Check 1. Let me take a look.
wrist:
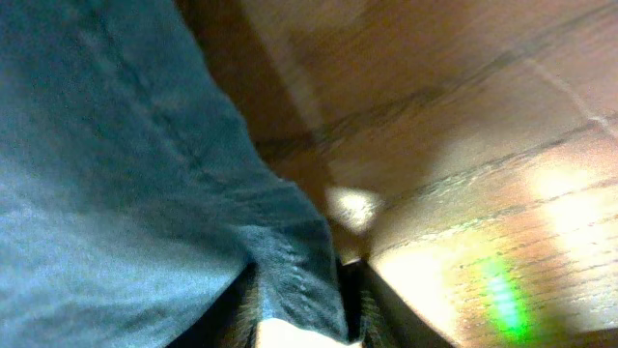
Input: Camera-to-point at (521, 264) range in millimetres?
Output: Roughly 86 millimeters.
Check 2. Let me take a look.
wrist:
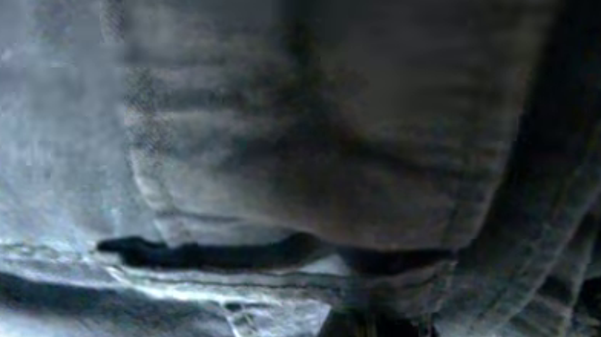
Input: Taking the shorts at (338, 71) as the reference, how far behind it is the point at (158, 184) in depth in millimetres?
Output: About 24 millimeters further away.
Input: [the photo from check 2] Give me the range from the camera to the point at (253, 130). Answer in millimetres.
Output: I'd estimate 91 millimeters.
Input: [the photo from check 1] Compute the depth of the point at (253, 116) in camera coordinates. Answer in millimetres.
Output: Around 62 millimeters.
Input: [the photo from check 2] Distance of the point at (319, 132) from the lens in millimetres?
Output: Approximately 88 millimeters.
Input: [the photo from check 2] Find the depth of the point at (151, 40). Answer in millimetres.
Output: The camera is 85 millimeters from the point at (151, 40).
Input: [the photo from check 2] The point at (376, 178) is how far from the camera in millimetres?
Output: I'd say 90 millimeters.
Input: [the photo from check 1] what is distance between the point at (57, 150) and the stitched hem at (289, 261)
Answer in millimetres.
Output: Around 59 millimeters, point to point.
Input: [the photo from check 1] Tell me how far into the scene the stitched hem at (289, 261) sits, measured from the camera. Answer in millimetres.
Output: Maybe 84 millimeters.
